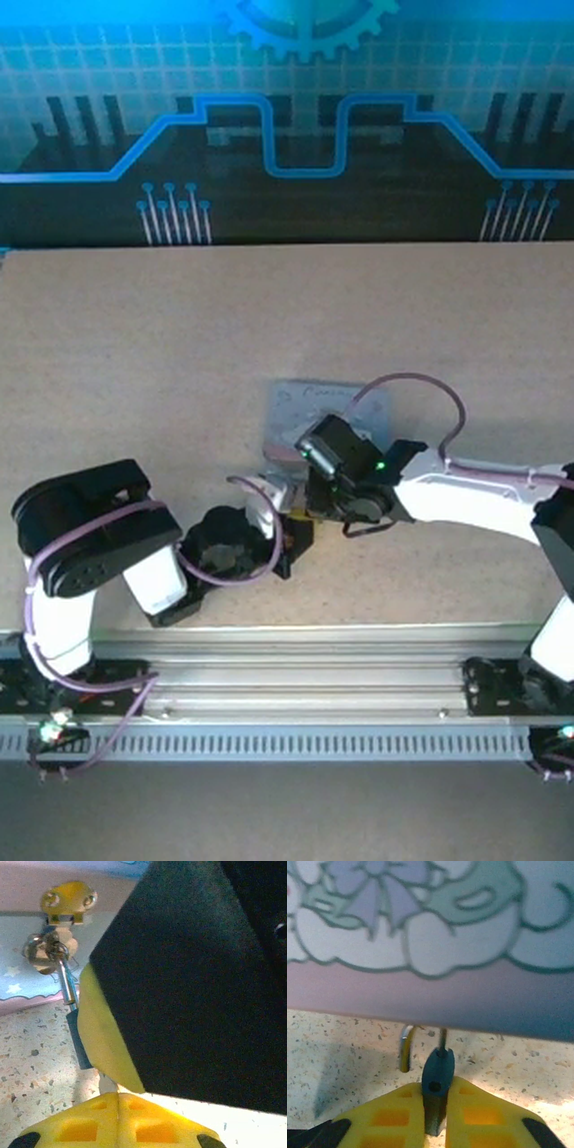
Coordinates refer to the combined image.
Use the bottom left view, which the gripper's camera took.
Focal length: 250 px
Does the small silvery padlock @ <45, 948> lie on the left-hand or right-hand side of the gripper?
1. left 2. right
1
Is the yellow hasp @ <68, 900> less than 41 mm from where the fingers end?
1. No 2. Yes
1
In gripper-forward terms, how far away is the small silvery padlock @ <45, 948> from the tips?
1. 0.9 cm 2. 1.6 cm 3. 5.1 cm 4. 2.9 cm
4
